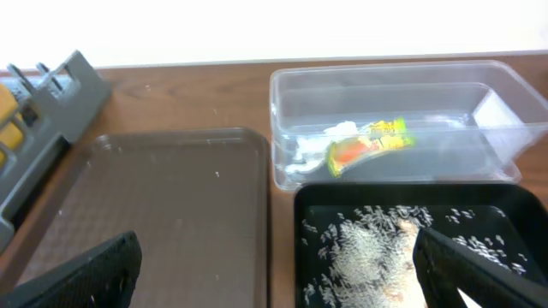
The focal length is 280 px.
Is point (x=60, y=116) at less than 0.7 m from the camera? Yes or no?
Yes
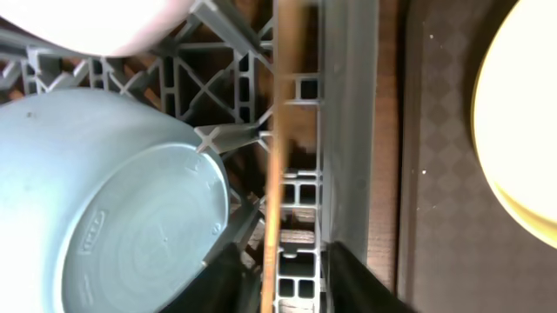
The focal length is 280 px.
Is point (x=519, y=50) at less than 0.3 m from the camera? Yes or no?
Yes
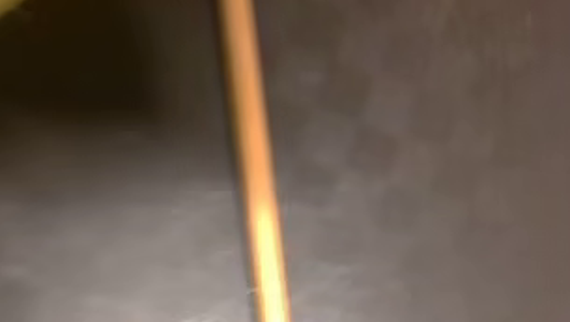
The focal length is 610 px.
Is point (x=344, y=130) at less than 0.3 m from the camera? Yes or no?
Yes
